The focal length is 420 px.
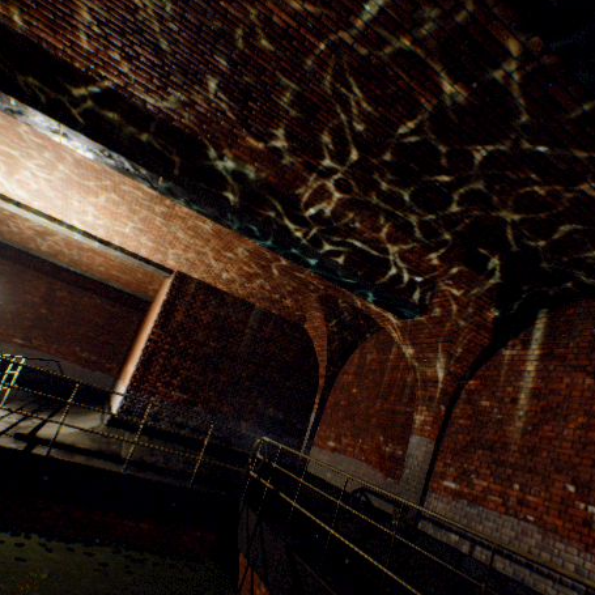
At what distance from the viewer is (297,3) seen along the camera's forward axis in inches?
137

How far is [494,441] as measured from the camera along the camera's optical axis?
6.21m

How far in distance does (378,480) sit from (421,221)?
5472 millimetres

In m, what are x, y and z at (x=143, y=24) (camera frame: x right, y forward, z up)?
(-1.41, 4.35, 2.51)

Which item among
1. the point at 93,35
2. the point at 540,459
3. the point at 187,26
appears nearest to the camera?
the point at 187,26

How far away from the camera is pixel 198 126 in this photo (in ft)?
17.4

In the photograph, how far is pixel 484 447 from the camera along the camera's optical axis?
20.7 ft

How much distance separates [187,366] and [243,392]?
159 centimetres

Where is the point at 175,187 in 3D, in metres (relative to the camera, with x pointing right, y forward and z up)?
(-1.66, 6.17, 1.48)

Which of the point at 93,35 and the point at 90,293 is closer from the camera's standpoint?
the point at 93,35

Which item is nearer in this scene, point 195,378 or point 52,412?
point 195,378

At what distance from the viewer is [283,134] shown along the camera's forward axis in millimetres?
5021

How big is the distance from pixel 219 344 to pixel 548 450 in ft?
25.8

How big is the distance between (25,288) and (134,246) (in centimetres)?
1076

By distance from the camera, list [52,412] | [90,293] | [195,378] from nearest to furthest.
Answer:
1. [195,378]
2. [52,412]
3. [90,293]

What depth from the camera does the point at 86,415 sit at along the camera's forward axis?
1170 cm

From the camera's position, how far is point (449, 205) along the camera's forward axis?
5.12 m

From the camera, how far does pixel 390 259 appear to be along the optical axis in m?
6.57

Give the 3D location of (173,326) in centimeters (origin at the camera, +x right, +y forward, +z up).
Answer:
(-301, 1055, -76)

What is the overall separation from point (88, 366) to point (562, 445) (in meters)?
18.4

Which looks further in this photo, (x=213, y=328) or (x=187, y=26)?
(x=213, y=328)

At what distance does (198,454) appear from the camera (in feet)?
32.7

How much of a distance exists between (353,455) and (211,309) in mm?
5114
